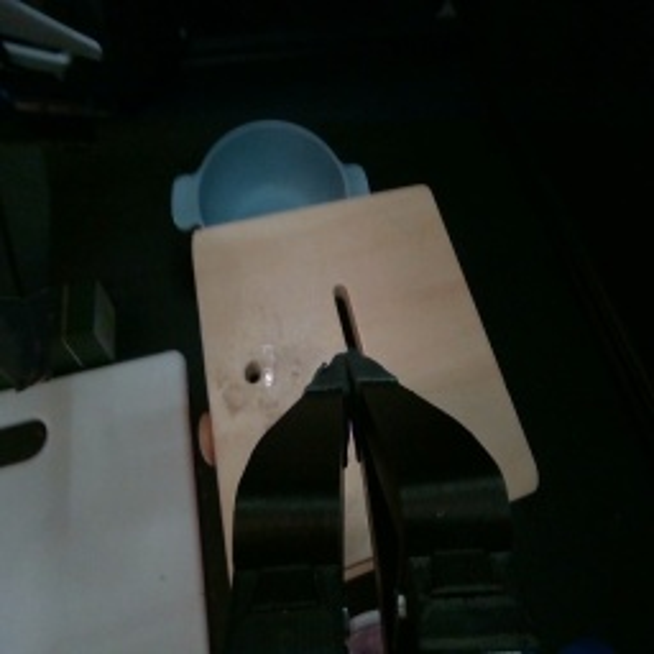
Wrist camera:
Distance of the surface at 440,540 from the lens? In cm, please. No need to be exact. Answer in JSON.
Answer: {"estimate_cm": 7}
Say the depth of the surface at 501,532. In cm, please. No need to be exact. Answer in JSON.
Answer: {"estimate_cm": 7}
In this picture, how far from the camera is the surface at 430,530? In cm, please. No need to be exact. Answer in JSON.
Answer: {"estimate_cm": 7}
